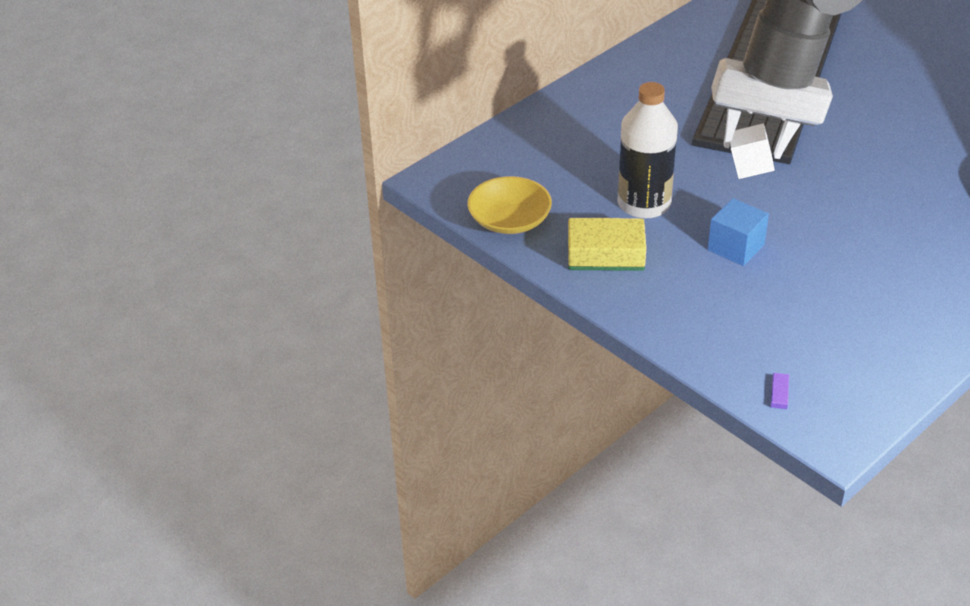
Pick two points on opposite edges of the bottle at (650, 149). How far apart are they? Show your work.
Physical span ≈ 6.5 cm
Edge pixels: (620, 148), (674, 151)
Span in pixels = √((674 - 620)² + (151 - 148)²) = 54 px
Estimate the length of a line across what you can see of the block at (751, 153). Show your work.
Physical span ≈ 4.7 cm
Edge pixels: (745, 128), (756, 173)
Span in pixels = √((756 - 745)² + (173 - 128)²) = 46 px
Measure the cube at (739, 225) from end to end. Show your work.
Physical span ≈ 6.7 cm
Edge pixels: (726, 258), (748, 205)
Span in pixels = √((748 - 726)² + (258 - 205)²) = 57 px
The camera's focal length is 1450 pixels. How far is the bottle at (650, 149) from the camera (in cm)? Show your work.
Distance from the camera = focal length × physical span / span in pixels = 1450 × 6.5 / 54 = 174.5 cm
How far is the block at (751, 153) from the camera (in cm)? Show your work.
Distance from the camera = focal length × physical span / span in pixels = 1450 × 4.7 / 46 = 148.2 cm
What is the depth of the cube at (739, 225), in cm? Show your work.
Distance from the camera = focal length × physical span / span in pixels = 1450 × 6.7 / 57 = 170.4 cm
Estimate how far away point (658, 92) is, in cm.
169.7
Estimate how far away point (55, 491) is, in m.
2.654
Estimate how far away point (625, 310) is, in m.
1.670
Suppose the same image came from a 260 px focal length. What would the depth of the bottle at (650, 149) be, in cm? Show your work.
Distance from the camera = focal length × physical span / span in pixels = 260 × 6.5 / 54 = 31.3 cm
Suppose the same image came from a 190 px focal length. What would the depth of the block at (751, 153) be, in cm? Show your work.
Distance from the camera = focal length × physical span / span in pixels = 190 × 4.7 / 46 = 19.4 cm
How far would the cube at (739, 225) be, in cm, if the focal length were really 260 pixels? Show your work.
Distance from the camera = focal length × physical span / span in pixels = 260 × 6.7 / 57 = 30.6 cm
